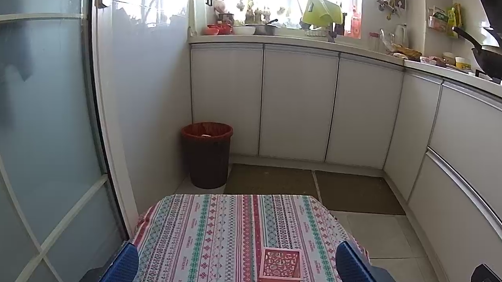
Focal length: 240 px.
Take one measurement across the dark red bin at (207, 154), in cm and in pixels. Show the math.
Physical span ≈ 37.2 cm
Edges: (200, 188), (207, 121)
Span in pixels = √((207 - 200)² + (188 - 121)²) = 67 px
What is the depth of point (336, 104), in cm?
122.6
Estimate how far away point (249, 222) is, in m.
0.667
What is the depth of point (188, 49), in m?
1.172
